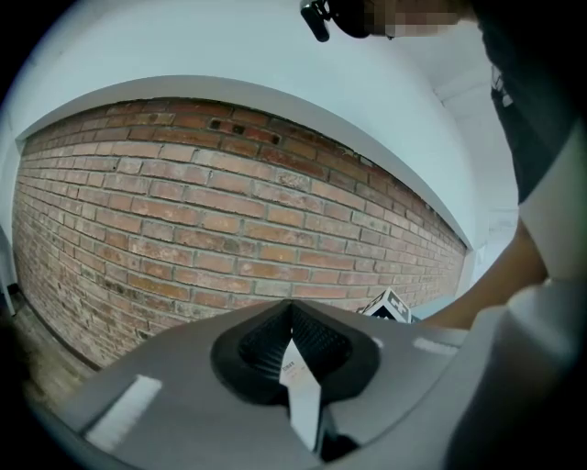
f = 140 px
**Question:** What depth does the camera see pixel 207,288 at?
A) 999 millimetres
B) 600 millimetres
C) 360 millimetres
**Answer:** C) 360 millimetres

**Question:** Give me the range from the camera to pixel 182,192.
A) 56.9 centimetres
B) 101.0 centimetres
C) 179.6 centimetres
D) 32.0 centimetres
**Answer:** D) 32.0 centimetres

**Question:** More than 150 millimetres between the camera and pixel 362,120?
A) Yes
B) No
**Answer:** A) Yes

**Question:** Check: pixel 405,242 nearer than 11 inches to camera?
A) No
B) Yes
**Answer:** A) No

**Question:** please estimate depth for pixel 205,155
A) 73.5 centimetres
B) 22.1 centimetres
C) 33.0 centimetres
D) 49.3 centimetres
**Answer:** C) 33.0 centimetres

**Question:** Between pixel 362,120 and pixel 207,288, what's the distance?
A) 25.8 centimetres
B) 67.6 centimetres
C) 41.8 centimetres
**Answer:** B) 67.6 centimetres

